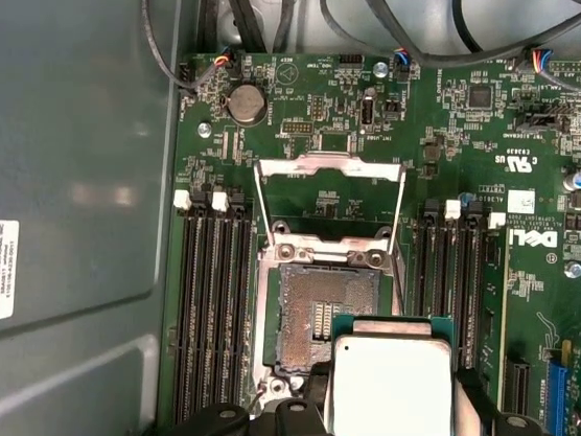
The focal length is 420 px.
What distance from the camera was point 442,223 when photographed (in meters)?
0.20

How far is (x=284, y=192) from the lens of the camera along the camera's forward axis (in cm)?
22.1

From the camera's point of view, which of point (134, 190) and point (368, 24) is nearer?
point (134, 190)

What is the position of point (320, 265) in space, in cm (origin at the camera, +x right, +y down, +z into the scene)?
(1.5, 2.4, 21.3)

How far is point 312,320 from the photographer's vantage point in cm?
21.2

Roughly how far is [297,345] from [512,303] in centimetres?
11.0

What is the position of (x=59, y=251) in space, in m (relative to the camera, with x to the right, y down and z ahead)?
(-0.083, 0.012, 0.151)

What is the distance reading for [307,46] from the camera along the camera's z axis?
24.0cm

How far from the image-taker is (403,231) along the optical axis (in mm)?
211

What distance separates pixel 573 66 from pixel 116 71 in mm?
218

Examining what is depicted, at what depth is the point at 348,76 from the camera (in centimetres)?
22.0

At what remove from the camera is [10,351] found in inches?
5.19

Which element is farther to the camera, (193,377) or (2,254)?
(193,377)

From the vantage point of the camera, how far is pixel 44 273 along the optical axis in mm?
144

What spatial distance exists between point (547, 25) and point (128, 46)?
216 millimetres

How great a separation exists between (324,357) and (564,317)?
12.0 centimetres

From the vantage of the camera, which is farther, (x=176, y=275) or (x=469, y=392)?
(x=176, y=275)
